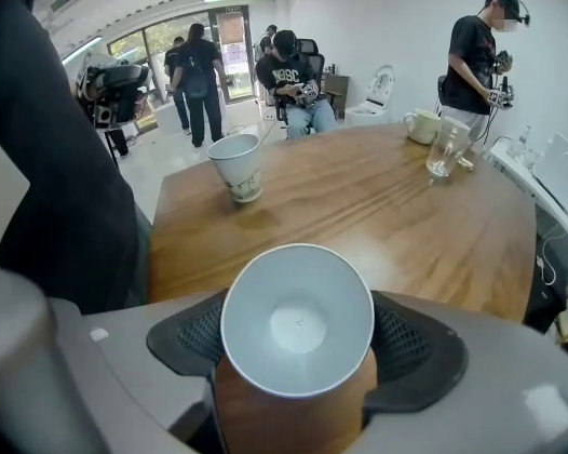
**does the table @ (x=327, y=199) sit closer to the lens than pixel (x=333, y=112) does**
Yes

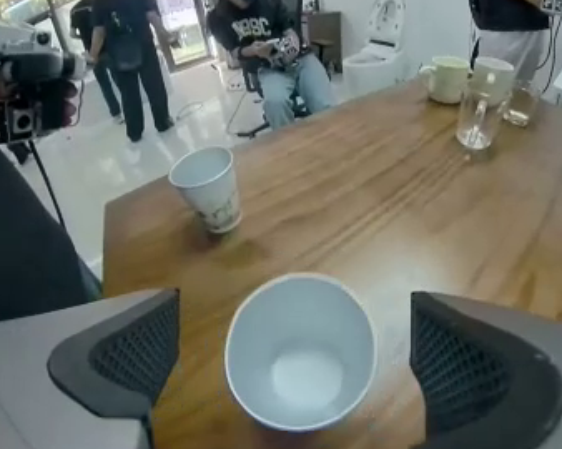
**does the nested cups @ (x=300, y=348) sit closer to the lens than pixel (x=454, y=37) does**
Yes

